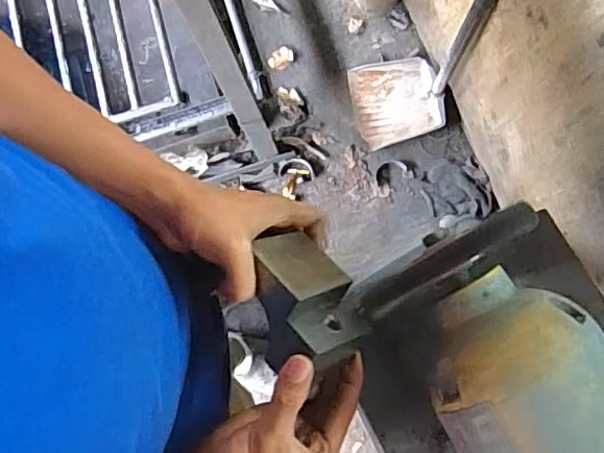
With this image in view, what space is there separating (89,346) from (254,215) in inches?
6.61

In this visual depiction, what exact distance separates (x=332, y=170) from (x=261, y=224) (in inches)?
38.86

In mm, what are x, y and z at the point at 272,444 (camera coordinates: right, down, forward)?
(-17, 136, 412)

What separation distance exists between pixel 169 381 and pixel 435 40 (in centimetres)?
114.0

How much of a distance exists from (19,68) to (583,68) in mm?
706

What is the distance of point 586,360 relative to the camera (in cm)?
40.2

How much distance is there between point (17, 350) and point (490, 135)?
1137mm

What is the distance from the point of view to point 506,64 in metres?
1.004

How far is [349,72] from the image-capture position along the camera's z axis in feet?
4.724

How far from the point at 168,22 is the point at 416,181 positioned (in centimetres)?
74.6

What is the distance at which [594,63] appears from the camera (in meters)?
0.744

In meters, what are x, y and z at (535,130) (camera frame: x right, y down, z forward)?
(0.417, -0.175, 1.009)

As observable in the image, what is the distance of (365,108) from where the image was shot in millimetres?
1429

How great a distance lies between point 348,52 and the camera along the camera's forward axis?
4.782ft

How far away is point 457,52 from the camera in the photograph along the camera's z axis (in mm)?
1109

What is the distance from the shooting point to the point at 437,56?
52.98 inches

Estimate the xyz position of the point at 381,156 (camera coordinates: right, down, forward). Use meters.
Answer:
(0.196, -0.180, 1.404)

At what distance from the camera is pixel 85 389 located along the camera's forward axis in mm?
299

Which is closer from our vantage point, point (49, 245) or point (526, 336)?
point (49, 245)
